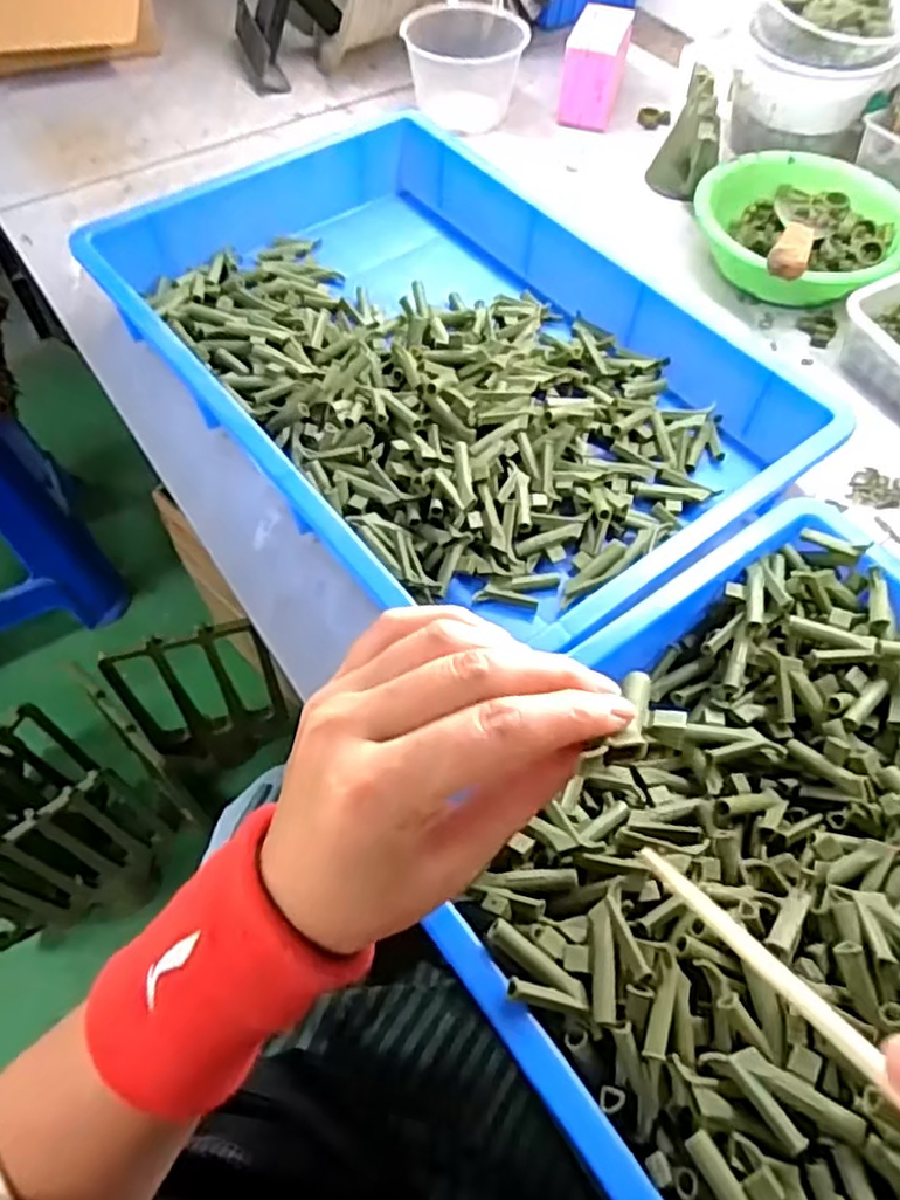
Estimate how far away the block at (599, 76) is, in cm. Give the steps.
Endpoints: (605, 5), (580, 129)
Actual span ≈ 15.0 cm
Span in the image = √((605 - 580)² + (129 - 5)²) = 126 px
Focal length ≈ 780 px
Depth = focal length · actual span / span in the image = 780 · 15.0 / 126 = 92.9 cm
